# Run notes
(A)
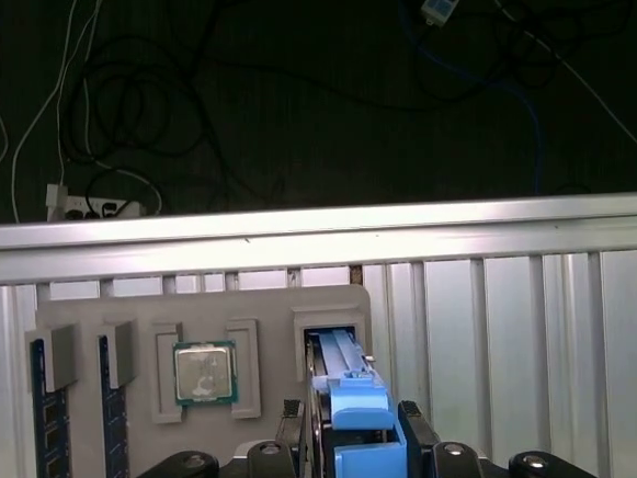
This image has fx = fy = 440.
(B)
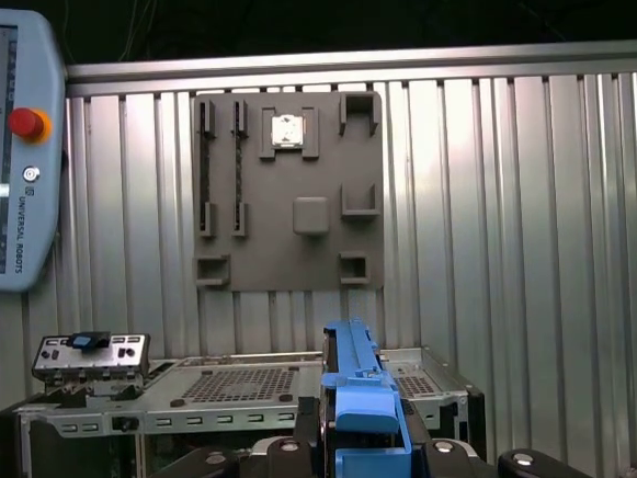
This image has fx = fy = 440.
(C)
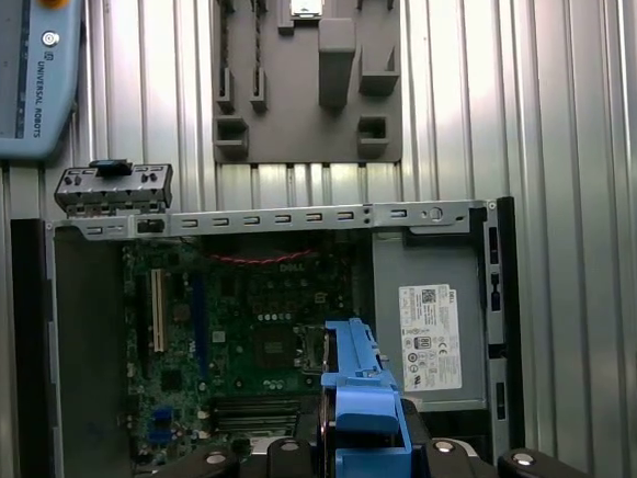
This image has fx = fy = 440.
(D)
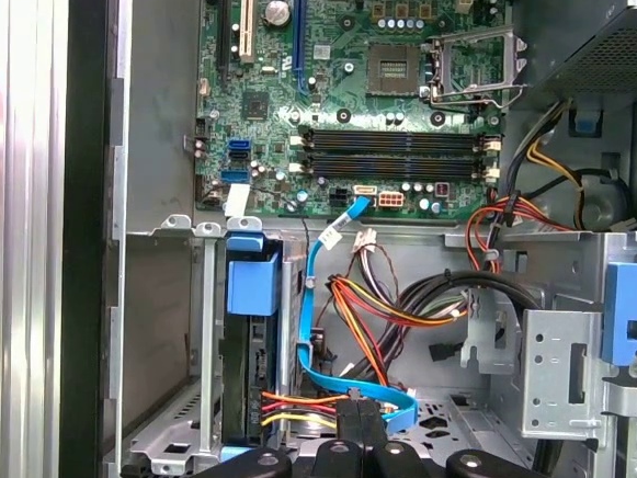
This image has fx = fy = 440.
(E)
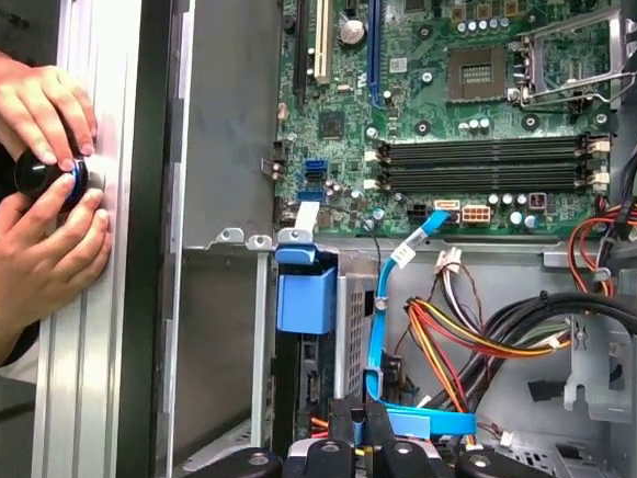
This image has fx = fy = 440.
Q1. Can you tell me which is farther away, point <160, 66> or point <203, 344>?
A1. point <203, 344>

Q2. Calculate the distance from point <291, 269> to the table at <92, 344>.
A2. 0.323 metres

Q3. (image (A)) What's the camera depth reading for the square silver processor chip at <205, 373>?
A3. 0.255 metres

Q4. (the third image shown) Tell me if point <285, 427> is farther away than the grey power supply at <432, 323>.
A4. yep

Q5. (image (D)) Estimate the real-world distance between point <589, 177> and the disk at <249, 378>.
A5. 0.308 metres

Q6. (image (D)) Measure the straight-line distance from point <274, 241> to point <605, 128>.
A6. 0.295 metres

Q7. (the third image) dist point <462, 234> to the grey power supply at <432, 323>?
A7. 0.069 metres

